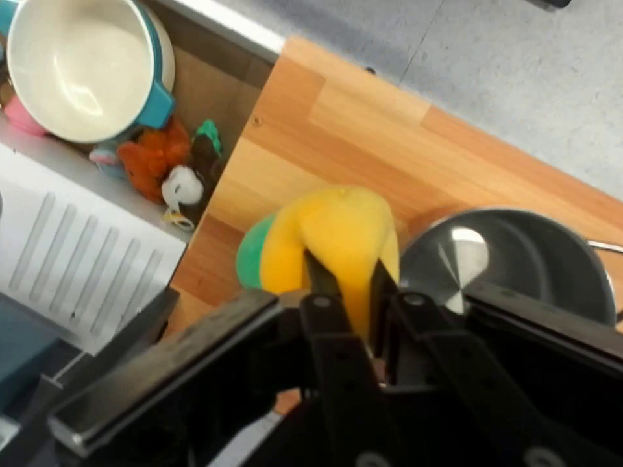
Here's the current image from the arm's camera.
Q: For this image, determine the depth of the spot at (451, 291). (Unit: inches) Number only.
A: 13.0
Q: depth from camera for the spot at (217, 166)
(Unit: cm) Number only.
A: 36.6
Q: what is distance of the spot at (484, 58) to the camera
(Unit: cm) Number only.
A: 87.9
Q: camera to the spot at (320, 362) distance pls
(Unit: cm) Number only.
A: 10.1
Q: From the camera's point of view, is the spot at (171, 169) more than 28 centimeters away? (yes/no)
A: yes
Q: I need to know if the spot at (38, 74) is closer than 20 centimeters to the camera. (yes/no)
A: no
